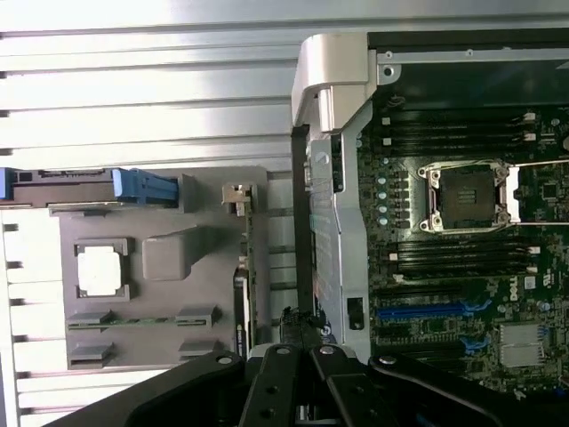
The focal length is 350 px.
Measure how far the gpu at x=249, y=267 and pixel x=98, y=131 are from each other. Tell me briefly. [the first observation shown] My estimate is 22.7cm.
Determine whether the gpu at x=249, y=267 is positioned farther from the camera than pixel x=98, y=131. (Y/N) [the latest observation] N.
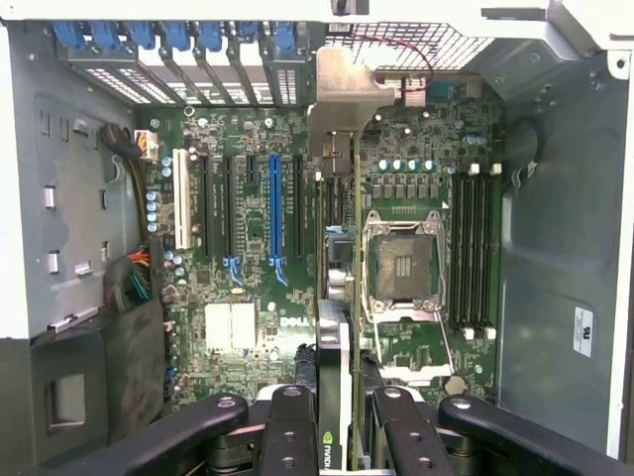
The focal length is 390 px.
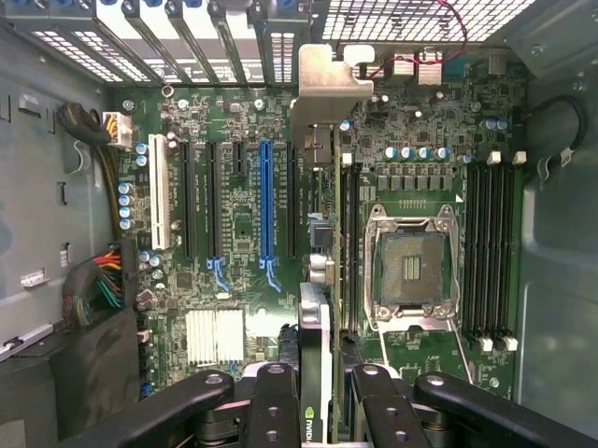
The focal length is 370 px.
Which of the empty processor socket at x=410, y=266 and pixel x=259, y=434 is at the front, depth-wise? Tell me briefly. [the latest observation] That's pixel x=259, y=434.
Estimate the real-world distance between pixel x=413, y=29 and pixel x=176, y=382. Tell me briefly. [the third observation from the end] Around 40.8cm, point to point.
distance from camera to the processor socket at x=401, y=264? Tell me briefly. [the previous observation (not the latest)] 35.7cm.
